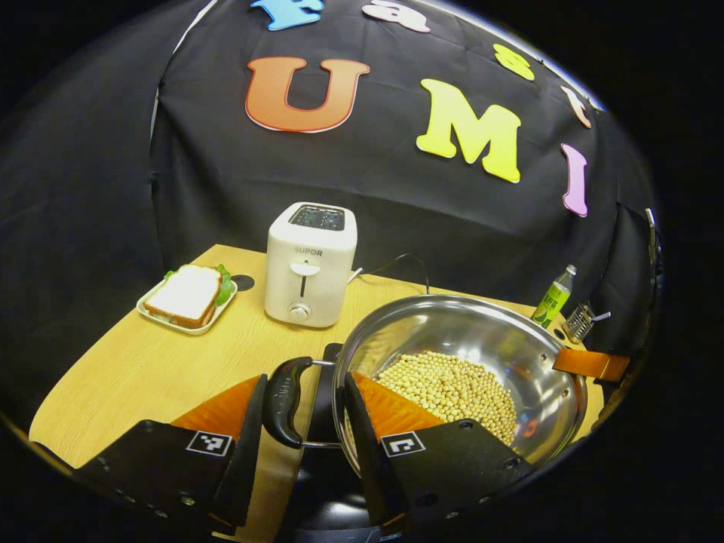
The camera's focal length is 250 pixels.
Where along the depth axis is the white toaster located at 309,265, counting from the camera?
~26.5 centimeters
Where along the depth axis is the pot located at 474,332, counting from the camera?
~25.0 centimeters
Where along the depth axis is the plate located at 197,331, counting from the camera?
~23.9 centimeters
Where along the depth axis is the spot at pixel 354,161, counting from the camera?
~50.3 centimeters
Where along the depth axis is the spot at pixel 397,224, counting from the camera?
~58.3 centimeters
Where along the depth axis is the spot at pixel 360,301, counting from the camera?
~43.0 centimeters
